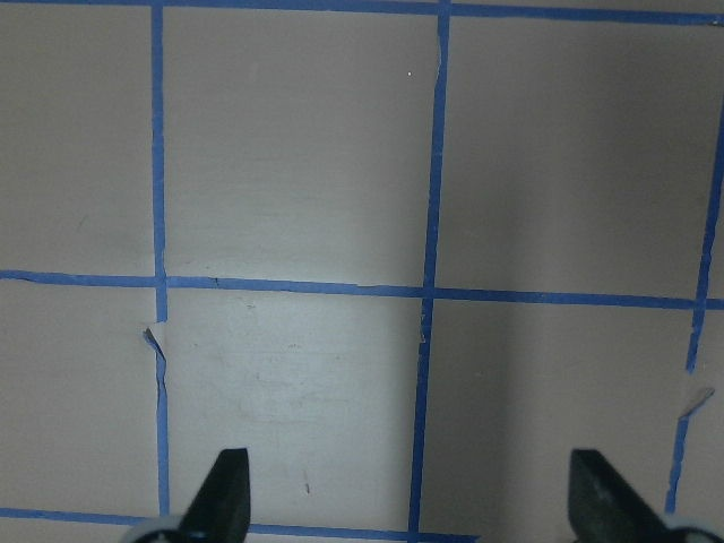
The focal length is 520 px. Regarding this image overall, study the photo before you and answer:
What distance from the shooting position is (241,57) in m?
0.442

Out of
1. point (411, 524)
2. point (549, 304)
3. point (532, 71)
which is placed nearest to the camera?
point (532, 71)

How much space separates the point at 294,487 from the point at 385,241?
0.252m

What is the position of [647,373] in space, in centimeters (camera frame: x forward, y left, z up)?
(47.8, -25.7, -9.5)

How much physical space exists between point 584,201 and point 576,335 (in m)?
0.120

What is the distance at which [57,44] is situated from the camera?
444 mm

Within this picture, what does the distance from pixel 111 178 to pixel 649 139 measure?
468 mm

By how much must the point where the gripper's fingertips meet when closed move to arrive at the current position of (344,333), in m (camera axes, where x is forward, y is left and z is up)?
(0.317, 0.032, 0.001)

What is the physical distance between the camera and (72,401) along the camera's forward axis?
494mm

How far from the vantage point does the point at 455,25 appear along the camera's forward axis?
1.427ft

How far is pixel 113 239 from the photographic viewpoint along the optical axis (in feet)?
1.539

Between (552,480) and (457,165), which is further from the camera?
(552,480)

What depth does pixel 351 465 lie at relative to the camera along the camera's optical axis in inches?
19.58

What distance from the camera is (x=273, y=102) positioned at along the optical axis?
17.61 inches

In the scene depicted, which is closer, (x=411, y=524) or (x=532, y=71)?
(x=532, y=71)

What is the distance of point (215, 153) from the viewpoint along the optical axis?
17.92 inches

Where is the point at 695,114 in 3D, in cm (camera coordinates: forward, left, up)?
(44.3, -27.9, 13.2)

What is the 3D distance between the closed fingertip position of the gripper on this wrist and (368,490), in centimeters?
37.3

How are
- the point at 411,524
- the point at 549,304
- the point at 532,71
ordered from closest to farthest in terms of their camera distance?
1. the point at 532,71
2. the point at 549,304
3. the point at 411,524

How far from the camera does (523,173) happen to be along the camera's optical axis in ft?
1.485

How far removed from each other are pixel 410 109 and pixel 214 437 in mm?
350

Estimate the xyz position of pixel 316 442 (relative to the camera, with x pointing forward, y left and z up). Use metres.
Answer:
(0.495, 0.048, -0.163)

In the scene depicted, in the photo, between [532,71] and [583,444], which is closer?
[532,71]

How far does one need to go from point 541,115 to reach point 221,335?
0.343m

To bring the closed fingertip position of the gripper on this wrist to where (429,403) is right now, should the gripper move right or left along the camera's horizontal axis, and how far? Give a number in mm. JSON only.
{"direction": "right", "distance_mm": 46}

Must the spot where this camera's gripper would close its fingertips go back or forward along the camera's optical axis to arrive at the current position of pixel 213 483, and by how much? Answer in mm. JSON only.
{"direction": "back", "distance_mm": 36}

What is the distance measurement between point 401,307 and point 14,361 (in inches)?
14.40
